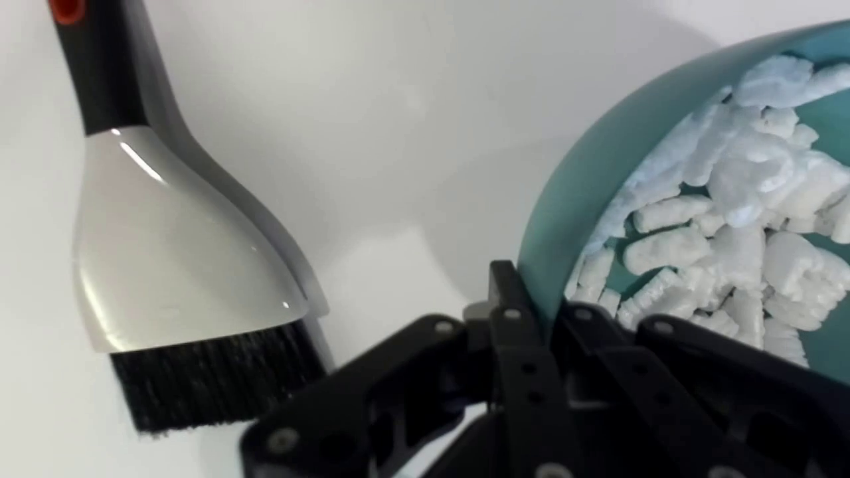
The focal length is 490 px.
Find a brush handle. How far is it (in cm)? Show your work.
Pixel: (89, 20)
Edges: (69, 68), (131, 55)
Span in the image = sqrt((131 - 69)**2 + (68 - 55)**2) = 63 px
Actual span ~ 3.3 cm
Distance from the camera = focal length * actual span / span in the image = 490 * 3.3 / 63 = 25.7 cm
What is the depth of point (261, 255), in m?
0.281
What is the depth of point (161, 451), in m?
0.363
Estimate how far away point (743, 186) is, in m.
0.175
